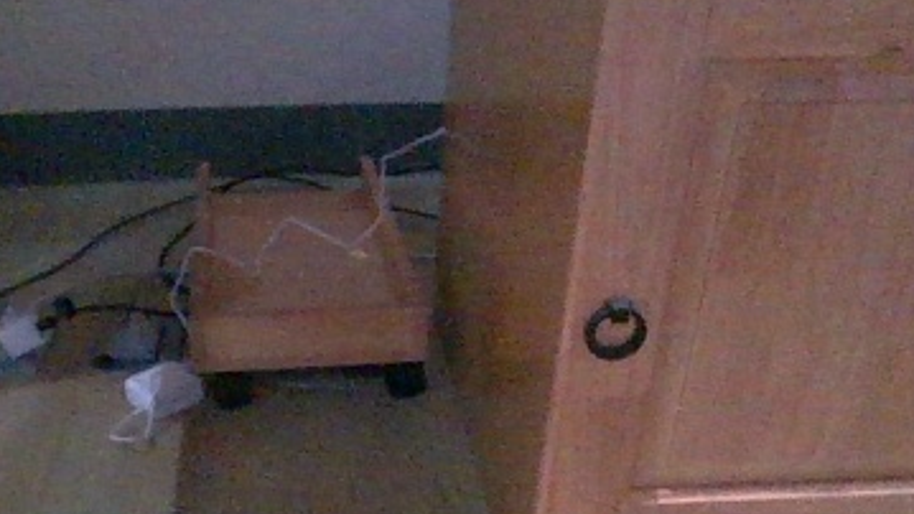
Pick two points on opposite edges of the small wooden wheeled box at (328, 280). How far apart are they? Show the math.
True size ≈ 26.7 cm
Edges: (191, 287), (415, 277)
Size in pixels = √((415 − 191)² + (287 − 277)²) = 224 px
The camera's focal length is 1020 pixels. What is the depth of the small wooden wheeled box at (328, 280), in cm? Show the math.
Distance = focal length × true size ÷ size in pixels = 1020 × 26.7 ÷ 224 = 121.6 cm
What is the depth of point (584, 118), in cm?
62.9
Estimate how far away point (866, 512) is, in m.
0.78
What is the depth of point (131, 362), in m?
1.21
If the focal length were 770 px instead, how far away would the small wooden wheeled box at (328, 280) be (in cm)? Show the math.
Distance = focal length × true size ÷ size in pixels = 770 × 26.7 ÷ 224 = 91.8 cm
